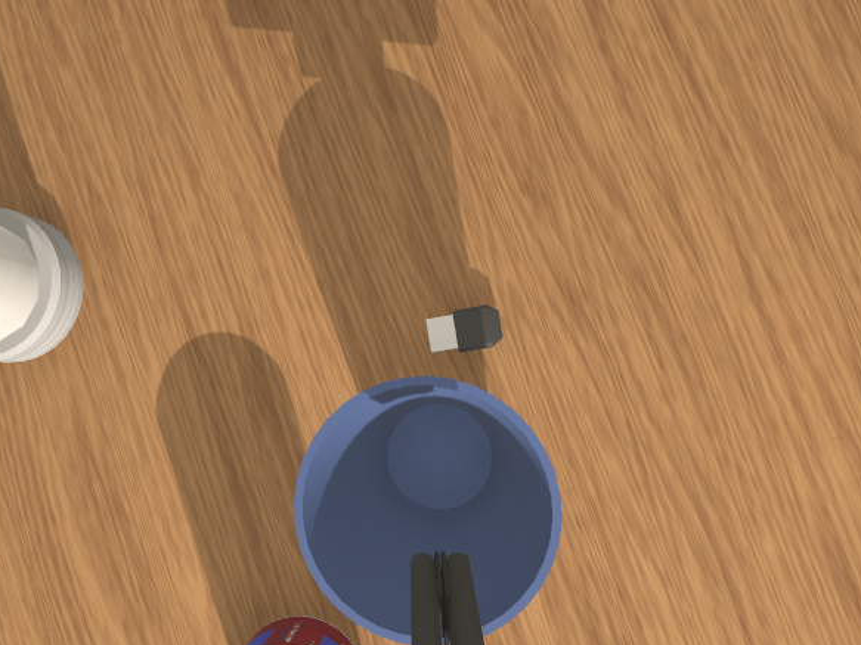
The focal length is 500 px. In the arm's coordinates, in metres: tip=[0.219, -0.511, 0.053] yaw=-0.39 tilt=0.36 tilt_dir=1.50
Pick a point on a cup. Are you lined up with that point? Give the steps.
Cup: pixel (426, 501)
Where the gripper would land: (449, 490)
Gap right in the image ≈ -0.013 m
Gap up in the image ≈ -0.005 m
Image right, in the arm's axes = (cos(yaw), sin(yaw)) = (cos(-0.39), sin(-0.39)) = (0.925, -0.380)
Image up, in the arm's axes = (-sin(yaw), cos(yaw)) = (0.380, 0.925)
Move = gap right * image right + gap up * image up = -0.013 * (0.925, -0.380) + (-0.005) * (0.380, 0.925) = (-0.014, 0.000) m
New position = tip + move = (0.219, -0.511) + (-0.014, 0.000) = (0.205, -0.511) m
Distance to move = sqrt((-0.014)^2 + 0.000^2) = 0.014 m
Lined up (within 0.02 m)? 0.014 < 0.02, so yes
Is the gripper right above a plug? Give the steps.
Plug: pixel (465, 329)
Where the gripper would land: (449, 490)
Gap right in the image ≈ 0.009 m
Gap up in the image ≈ 0.086 m
Image right, in the arm's axes = (cos(yaw), sin(yaw)) = (cos(-0.39), sin(-0.39)) = (0.925, -0.380)
Image up, in the arm's axes = (-sin(yaw), cos(yaw)) = (0.380, 0.925)
Move = gap right * image right + gap up * image up = 0.009 * (0.925, -0.380) + 0.086 * (0.380, 0.925) = (0.041, 0.076) m
New position = tip + move = (0.219, -0.511) + (0.041, 0.076) = (0.260, -0.435) m
Distance to move = sqrt(0.041^2 + 0.076^2) = 0.086 m
Lined up (within 0.02 m)? 0.086 >= 0.02, so no
